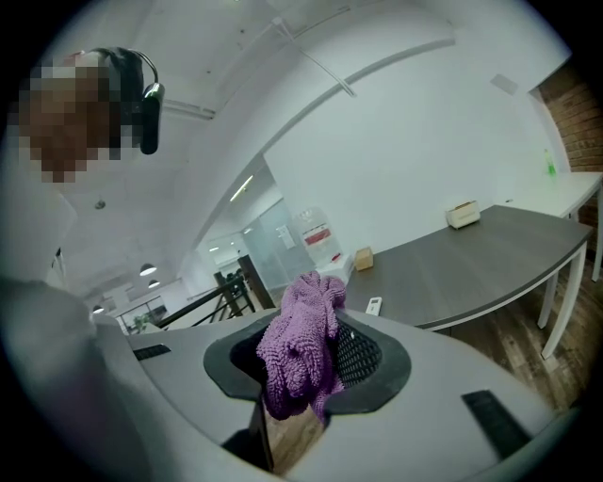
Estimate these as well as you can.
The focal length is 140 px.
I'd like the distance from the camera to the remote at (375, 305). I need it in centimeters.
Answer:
51 centimeters.
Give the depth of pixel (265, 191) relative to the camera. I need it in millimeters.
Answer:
About 3417 millimeters from the camera.
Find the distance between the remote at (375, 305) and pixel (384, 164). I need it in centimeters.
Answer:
roughly 91 centimeters
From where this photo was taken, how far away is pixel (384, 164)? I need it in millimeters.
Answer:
Maybe 863 millimeters.
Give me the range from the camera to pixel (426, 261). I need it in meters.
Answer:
Depth: 0.59 meters.
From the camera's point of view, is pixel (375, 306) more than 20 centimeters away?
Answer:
Yes
